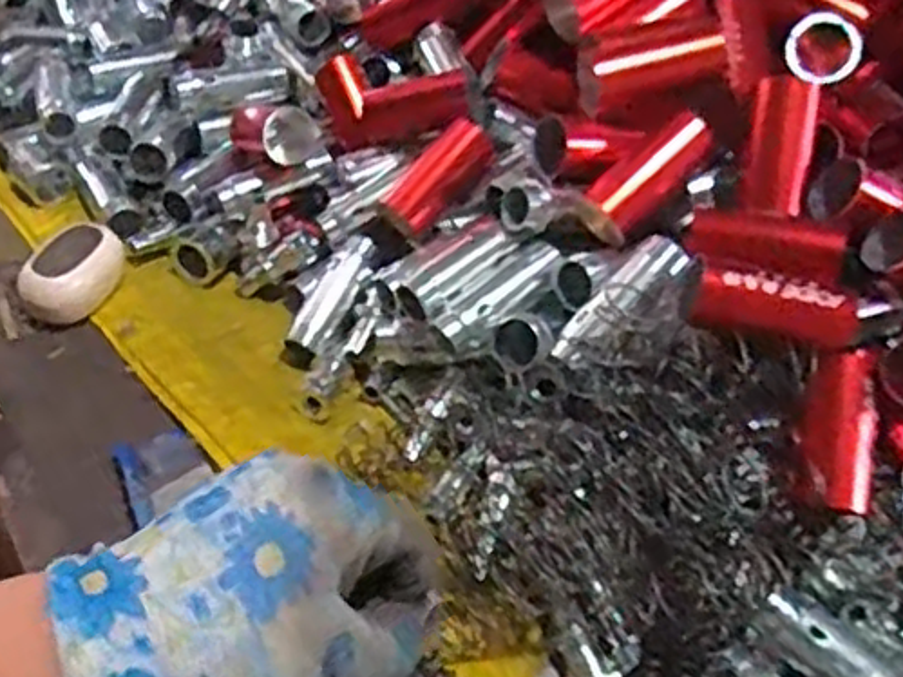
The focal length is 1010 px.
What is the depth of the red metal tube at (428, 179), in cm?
52.9
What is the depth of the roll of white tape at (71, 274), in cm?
55.2
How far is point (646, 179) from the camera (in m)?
0.452
